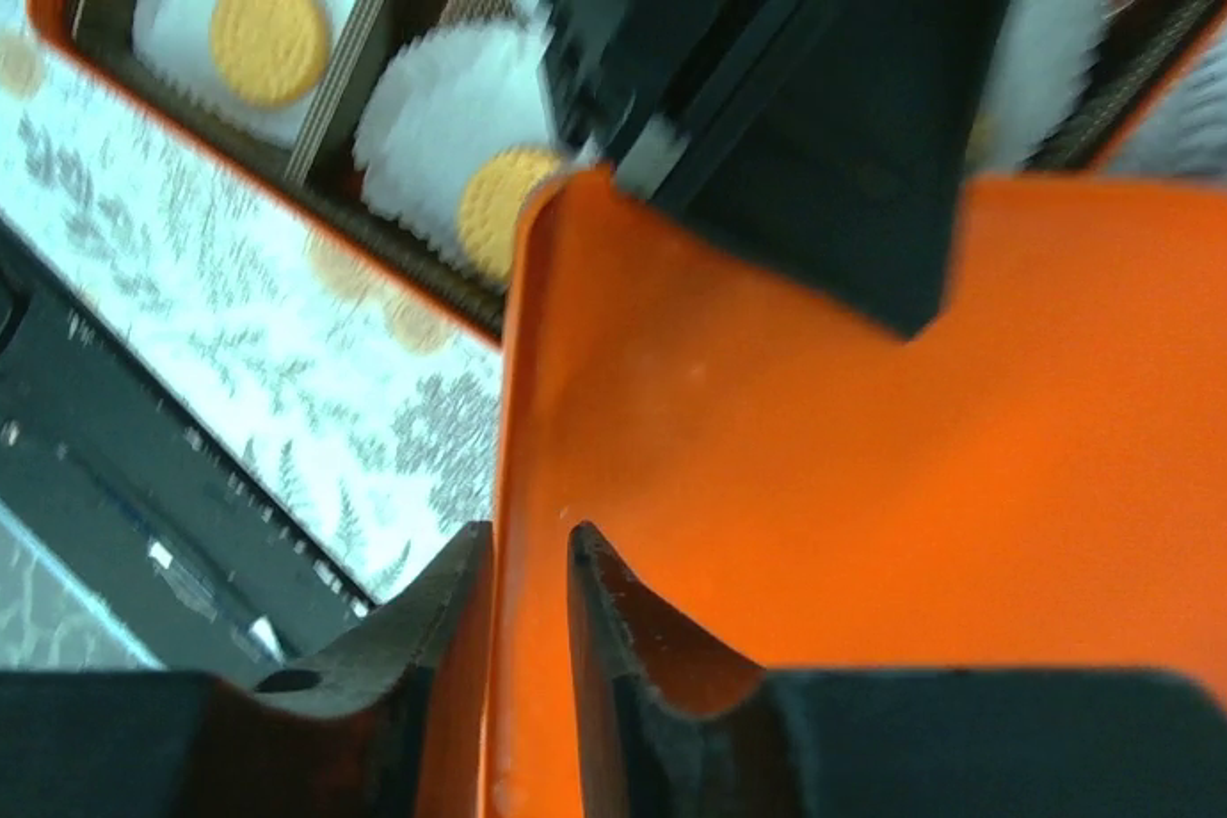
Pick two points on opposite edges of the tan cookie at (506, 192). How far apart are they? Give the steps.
Real span ~ 4.5 cm
Edge pixels: (472, 261), (527, 150)
Apparent span = sqrt((527 - 472)**2 + (261 - 150)**2) = 124 px
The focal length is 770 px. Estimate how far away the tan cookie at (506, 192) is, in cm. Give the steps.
Depth = focal length * real span / apparent span = 770 * 4.5 / 124 = 27.9 cm
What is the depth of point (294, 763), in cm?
4.0
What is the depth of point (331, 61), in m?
0.263
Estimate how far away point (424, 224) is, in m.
0.285
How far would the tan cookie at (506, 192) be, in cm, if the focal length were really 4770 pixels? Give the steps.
Depth = focal length * real span / apparent span = 4770 * 4.5 / 124 = 173.1 cm
